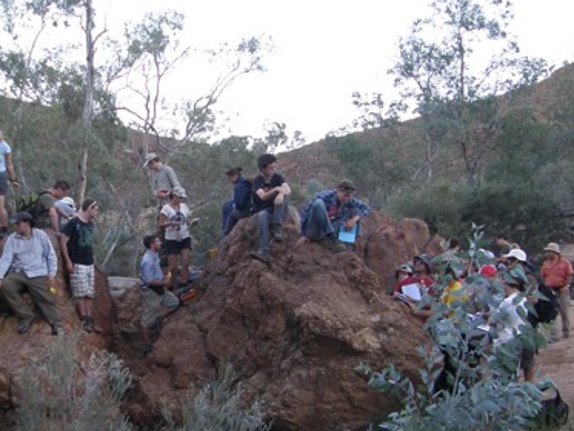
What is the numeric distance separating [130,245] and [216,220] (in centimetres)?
244

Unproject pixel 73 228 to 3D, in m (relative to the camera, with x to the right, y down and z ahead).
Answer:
(-2.67, 0.16, 12.09)

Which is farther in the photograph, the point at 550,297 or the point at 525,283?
the point at 550,297

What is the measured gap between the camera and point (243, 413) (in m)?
5.97

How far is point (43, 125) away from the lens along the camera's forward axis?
25.1 metres

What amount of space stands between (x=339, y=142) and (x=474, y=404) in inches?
1275

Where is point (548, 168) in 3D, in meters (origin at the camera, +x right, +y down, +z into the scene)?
(7.09, -1.25, 27.52)

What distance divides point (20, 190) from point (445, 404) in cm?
1986

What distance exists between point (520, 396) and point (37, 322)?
739 cm

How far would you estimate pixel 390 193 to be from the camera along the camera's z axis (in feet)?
123

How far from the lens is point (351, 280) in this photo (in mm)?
11830

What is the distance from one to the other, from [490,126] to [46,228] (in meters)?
24.1

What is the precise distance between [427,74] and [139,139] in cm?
1047

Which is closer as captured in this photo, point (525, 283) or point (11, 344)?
point (525, 283)

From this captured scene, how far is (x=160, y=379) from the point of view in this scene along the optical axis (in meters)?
11.8

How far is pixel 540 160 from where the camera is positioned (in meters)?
31.5

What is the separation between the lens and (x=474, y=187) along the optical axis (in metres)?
28.9

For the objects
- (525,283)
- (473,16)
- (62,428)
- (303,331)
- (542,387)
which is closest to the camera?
(62,428)

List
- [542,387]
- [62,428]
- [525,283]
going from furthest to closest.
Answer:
[525,283], [542,387], [62,428]

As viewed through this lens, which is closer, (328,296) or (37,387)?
(37,387)

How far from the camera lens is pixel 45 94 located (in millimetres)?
27737

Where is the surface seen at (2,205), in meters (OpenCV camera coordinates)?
(-3.68, -0.13, 12.48)

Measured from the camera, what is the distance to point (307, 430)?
11083 mm
